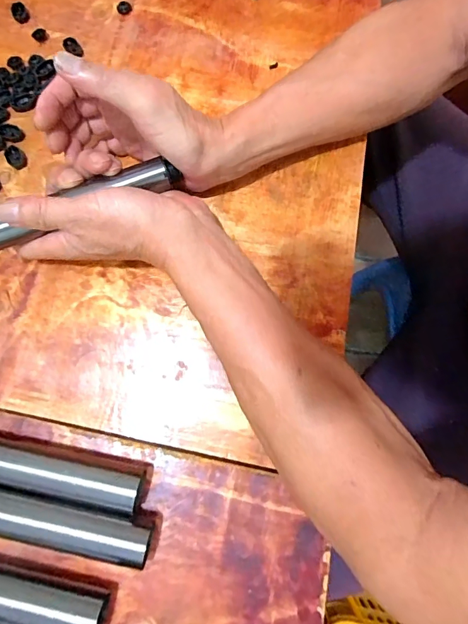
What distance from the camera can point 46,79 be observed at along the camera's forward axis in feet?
1.11

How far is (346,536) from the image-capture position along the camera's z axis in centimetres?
23.7

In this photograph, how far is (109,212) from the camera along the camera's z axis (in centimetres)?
25.1

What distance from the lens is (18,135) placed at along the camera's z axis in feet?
1.09

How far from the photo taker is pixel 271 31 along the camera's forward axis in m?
0.36

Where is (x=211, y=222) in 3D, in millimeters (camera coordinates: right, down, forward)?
(-16, -66, 281)

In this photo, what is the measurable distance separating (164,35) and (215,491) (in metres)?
0.40

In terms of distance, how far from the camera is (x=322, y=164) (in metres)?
0.34

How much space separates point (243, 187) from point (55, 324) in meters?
0.19

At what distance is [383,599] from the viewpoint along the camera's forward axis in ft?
0.75

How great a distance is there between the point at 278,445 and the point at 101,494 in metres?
0.12

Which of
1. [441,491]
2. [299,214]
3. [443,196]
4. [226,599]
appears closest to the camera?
[441,491]

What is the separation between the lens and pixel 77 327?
1.041 feet

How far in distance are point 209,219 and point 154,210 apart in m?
0.04

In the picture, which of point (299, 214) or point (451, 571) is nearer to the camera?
point (451, 571)

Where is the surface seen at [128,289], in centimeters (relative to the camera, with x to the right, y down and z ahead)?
(-8.4, -2.0, 32.1)

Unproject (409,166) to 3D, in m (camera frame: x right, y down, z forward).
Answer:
(0.224, -0.187, 0.481)

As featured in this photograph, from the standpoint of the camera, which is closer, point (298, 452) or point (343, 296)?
point (298, 452)

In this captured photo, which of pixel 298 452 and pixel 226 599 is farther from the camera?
pixel 226 599

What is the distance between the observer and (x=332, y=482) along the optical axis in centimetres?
24.0

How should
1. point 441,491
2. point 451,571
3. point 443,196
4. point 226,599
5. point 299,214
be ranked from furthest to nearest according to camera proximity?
point 443,196 > point 299,214 > point 226,599 > point 441,491 > point 451,571

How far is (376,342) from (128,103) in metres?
0.82

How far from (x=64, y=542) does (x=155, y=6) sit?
461mm
